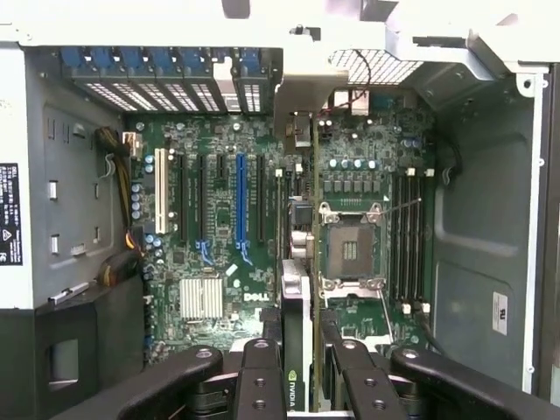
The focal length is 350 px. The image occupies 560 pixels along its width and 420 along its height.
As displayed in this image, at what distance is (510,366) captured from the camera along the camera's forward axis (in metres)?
0.24

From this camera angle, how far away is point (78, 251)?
273 millimetres

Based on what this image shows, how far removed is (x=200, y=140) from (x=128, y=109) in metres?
0.08

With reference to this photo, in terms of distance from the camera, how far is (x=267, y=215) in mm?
363

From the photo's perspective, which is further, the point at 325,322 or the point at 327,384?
the point at 325,322

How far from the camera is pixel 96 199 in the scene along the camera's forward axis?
30.2cm

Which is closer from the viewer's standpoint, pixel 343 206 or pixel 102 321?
pixel 102 321

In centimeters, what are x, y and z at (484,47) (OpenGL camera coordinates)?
(13.4, 10.9, -22.2)

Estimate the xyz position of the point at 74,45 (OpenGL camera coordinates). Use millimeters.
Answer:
(-124, 102, -206)

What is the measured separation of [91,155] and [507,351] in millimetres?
365

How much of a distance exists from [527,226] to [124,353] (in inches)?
13.05

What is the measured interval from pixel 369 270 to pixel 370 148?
0.429 feet

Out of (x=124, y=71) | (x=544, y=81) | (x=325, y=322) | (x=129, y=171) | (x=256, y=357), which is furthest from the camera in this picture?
(x=129, y=171)

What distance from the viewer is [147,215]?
0.36 m

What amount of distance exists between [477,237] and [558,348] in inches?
3.89

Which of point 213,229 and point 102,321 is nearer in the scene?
point 102,321

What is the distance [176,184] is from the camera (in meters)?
0.36

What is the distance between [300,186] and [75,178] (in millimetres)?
205

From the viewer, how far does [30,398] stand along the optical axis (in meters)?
0.22

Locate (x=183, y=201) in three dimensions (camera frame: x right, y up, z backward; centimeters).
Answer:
(-9.9, 1.3, -35.5)

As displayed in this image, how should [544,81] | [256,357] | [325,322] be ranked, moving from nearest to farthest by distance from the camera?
[256,357] → [325,322] → [544,81]

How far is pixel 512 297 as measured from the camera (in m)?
0.25

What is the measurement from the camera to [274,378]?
3.41 inches
